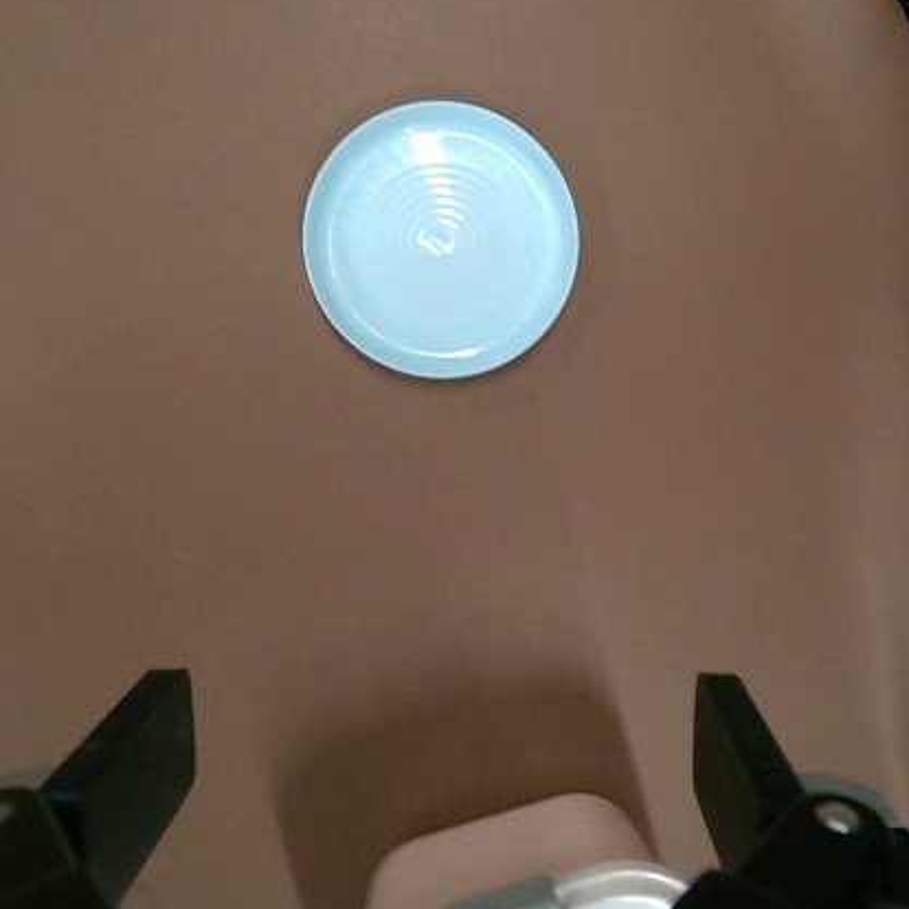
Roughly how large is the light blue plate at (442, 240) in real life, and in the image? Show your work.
Actual size ≈ 18.8 cm
Edges: (441, 102), (441, 380)
Size in the image = 380 - 102 = 278 px
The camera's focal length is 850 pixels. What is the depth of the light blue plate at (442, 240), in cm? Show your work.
Depth = focal length · actual size / size in the image = 850 · 18.8 / 278 = 57.5 cm
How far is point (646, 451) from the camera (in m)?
0.613
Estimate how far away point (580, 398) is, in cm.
60.7
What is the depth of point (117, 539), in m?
0.581
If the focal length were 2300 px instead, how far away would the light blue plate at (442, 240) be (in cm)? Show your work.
Depth = focal length · actual size / size in the image = 2300 · 18.8 / 278 = 155.5 cm
